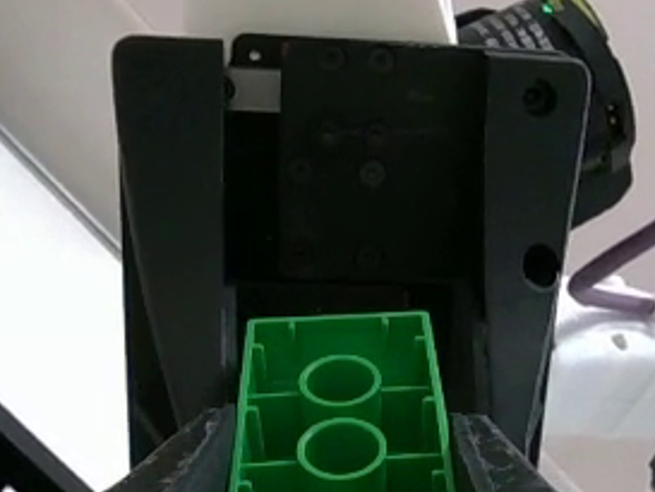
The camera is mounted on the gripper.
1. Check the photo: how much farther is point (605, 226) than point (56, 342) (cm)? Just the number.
14
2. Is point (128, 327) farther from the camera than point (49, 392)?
No
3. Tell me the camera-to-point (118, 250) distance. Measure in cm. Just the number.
87
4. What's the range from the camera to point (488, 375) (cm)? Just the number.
17
